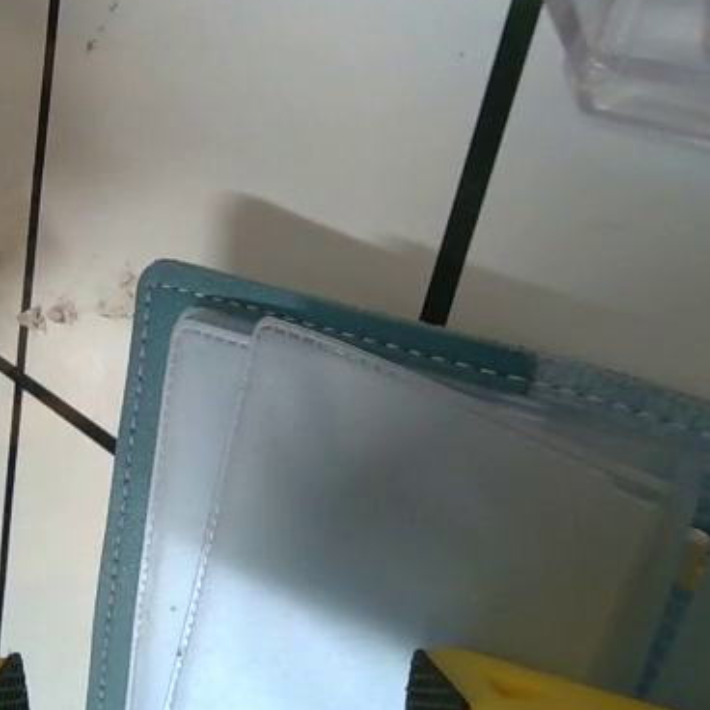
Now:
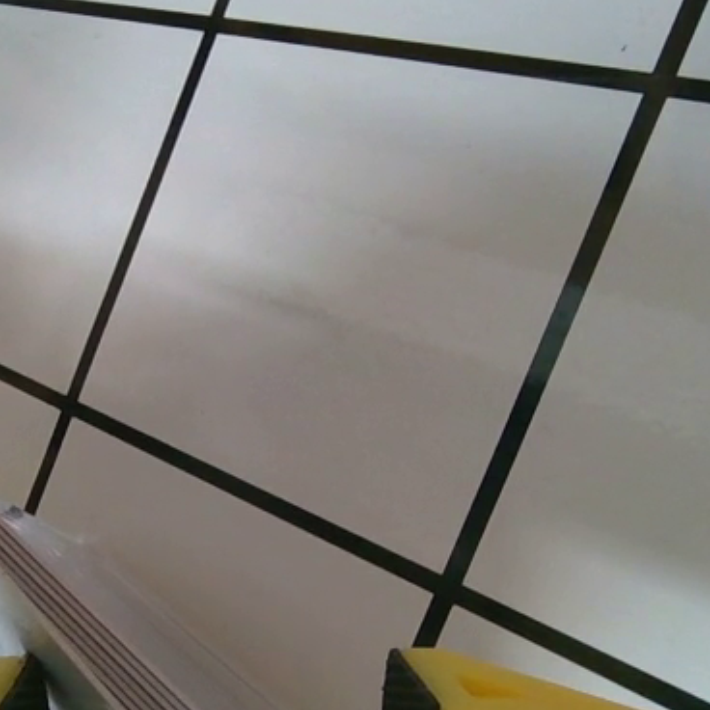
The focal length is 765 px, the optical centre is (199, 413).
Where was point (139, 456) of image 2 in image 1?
out of view
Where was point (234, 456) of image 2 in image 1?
out of view
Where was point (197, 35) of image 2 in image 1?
out of view
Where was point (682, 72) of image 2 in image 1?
out of view
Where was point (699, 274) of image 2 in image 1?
out of view
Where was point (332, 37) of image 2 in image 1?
out of view
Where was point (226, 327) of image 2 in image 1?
out of view
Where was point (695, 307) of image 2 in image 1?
out of view
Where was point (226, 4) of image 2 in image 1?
out of view
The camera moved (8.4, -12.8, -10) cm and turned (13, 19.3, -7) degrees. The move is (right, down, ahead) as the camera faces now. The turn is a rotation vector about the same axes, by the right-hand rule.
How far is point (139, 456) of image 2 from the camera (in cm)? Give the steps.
In image 1: out of view, so can't triangulate
Depth ~ 18.1 cm
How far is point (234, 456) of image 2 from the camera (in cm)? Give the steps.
In image 1: out of view, so can't triangulate
Depth ~ 16.9 cm
